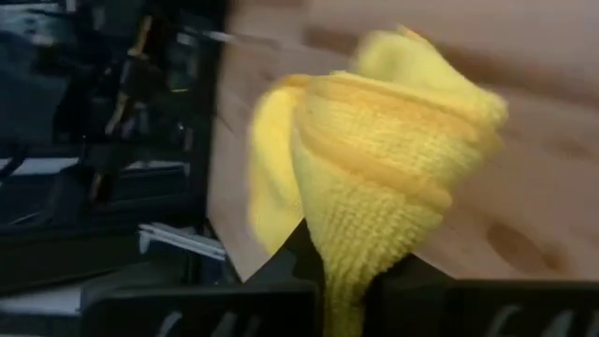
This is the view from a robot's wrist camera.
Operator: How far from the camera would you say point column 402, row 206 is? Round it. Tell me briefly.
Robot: Looks like 0.07 metres.
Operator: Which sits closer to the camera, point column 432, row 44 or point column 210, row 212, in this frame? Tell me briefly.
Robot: The nearer one is point column 432, row 44.
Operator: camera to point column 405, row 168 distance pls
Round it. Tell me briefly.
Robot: Depth: 0.07 metres.
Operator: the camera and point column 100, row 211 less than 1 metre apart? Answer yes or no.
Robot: yes
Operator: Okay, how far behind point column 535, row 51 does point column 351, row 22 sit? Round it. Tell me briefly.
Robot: That's about 0.09 metres.
